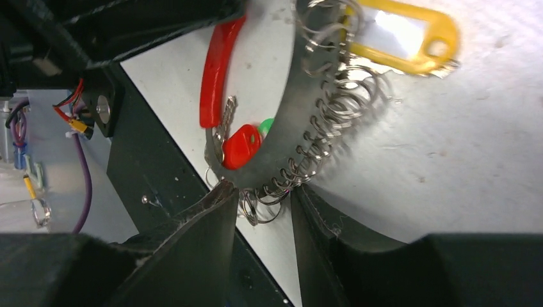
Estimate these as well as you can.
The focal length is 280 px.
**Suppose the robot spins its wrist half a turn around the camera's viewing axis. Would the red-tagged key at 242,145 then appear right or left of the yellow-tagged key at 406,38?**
right

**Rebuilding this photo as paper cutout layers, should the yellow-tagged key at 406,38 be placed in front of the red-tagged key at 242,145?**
yes

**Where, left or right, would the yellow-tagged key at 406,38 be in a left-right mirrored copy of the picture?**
left

